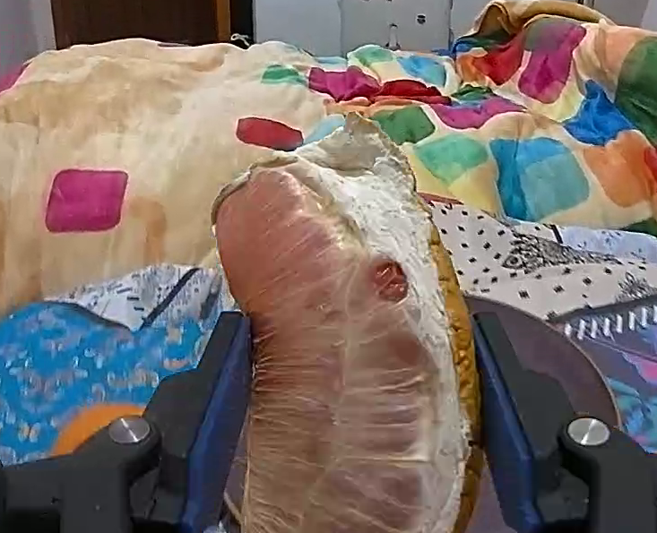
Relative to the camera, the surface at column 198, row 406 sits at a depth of 8.8 centimeters.
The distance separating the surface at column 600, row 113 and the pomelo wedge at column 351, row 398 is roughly 74.8 centimeters.
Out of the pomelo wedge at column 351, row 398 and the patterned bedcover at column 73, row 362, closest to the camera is the pomelo wedge.
